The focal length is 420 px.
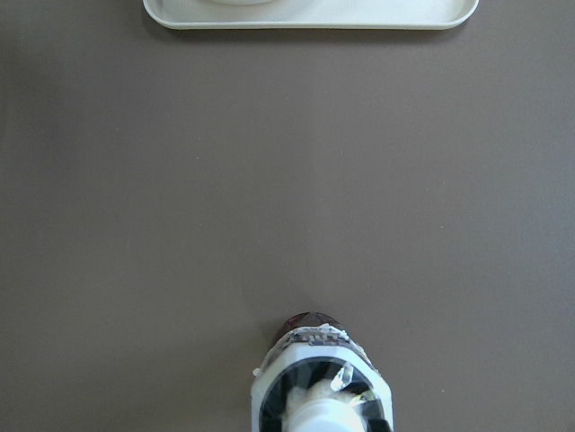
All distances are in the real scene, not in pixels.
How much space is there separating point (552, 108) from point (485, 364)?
224 mm

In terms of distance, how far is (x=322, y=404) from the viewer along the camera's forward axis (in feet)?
0.481

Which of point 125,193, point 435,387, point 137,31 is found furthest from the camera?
point 137,31

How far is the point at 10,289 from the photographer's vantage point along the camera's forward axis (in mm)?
362

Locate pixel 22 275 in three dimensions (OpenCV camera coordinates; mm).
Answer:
(-234, 54, 363)

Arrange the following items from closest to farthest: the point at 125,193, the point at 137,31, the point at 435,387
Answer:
the point at 435,387, the point at 125,193, the point at 137,31

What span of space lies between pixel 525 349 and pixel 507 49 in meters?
0.258

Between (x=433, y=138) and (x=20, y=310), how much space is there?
38.8 centimetres

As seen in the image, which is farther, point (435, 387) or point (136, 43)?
point (136, 43)

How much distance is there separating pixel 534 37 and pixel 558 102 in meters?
0.063

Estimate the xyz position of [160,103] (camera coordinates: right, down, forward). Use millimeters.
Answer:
(-118, -102, 381)

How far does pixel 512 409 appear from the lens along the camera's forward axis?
0.325 metres

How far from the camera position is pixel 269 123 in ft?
1.219

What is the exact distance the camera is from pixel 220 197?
364 millimetres

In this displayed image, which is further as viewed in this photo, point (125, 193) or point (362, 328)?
point (125, 193)

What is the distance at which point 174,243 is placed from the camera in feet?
1.182

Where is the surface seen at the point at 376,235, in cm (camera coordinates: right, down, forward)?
(7.5, 1.8, 35.1)

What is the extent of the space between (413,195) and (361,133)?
0.231ft

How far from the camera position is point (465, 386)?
1.080 feet

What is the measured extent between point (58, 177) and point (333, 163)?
248 millimetres

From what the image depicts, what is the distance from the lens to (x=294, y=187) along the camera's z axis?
0.362 m

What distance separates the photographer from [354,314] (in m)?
0.343

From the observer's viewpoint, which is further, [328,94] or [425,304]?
[328,94]
